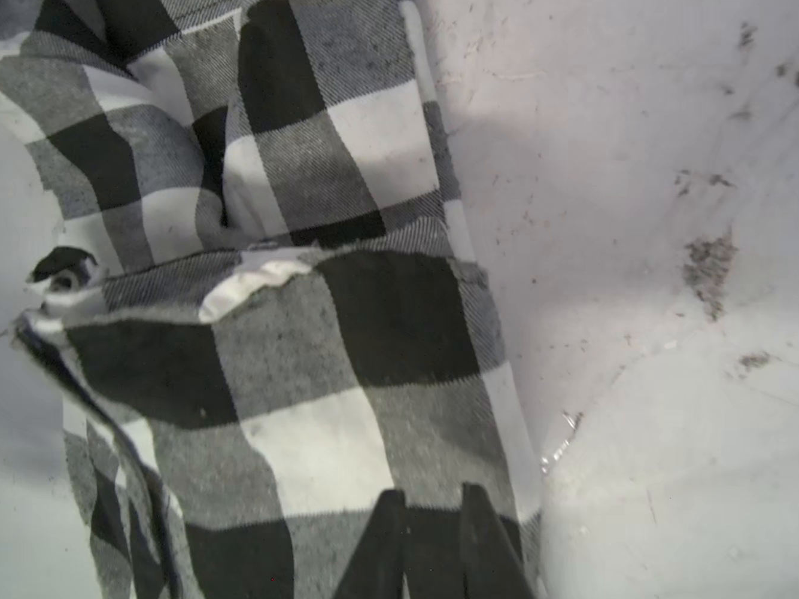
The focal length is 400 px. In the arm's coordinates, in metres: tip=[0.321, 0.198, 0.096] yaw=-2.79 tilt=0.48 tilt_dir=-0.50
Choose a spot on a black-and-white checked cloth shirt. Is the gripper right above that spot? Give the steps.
Black-and-white checked cloth shirt: pixel (264, 340)
Spot straight below the gripper: (456, 444)
Gap right in the picture ≈ -0.057 m
Gap up in the picture ≈ 0.030 m
Picture right, in the arm's axes = (cos(yaw), sin(yaw)) = (cos(-2.79), sin(-2.79)) = (-0.939, -0.344)
Picture up, in the arm's axes = (-sin(yaw), cos(yaw)) = (0.344, -0.939)
Move = gap right × picture right + gap up × picture up = -0.057 × (-0.939, -0.344) + 0.030 × (0.344, -0.939) = (0.064, -0.009) m
Goal = tip + move = (0.321, 0.198) + (0.064, -0.009) = (0.385, 0.189) m
Length of the move = √(0.064² + (-0.009)²) = 0.065 m
Lined up (within 0.02 m)? 0.065 ≥ 0.02, so no
